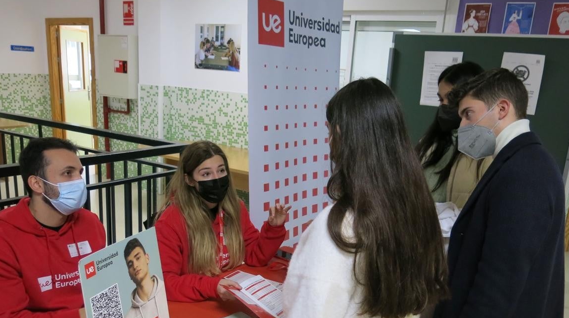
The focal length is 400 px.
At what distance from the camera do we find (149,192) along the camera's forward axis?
2.47 metres

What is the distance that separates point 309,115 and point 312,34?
42 centimetres

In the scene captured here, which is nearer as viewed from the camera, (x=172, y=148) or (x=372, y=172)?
(x=372, y=172)

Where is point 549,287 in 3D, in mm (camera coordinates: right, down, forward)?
(905, 439, 1355)

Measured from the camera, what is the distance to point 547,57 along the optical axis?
8.41 ft

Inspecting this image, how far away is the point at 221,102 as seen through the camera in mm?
4737

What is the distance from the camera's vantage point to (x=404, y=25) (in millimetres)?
3822

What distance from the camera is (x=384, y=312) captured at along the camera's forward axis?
3.13 ft

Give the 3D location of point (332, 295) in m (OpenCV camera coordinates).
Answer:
(0.11, 0.31, 0.89)

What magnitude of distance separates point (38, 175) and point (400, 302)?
1.30m

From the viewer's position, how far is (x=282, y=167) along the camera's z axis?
6.51 ft

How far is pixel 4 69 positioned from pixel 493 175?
679cm

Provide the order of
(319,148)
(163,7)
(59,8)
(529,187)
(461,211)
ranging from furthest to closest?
(59,8)
(163,7)
(319,148)
(461,211)
(529,187)

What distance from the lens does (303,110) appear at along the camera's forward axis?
81.9 inches

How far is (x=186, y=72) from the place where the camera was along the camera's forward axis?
4.98m

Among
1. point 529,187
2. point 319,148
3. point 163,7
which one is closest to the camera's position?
point 529,187

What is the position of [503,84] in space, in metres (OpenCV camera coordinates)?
(0.74, -0.25, 1.34)

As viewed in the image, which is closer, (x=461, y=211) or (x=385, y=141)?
(x=385, y=141)

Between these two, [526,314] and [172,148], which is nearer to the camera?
[526,314]

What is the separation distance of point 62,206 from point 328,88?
4.80 ft

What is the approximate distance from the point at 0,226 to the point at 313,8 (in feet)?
5.42

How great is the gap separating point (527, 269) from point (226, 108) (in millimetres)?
3898

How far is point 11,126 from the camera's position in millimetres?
4958
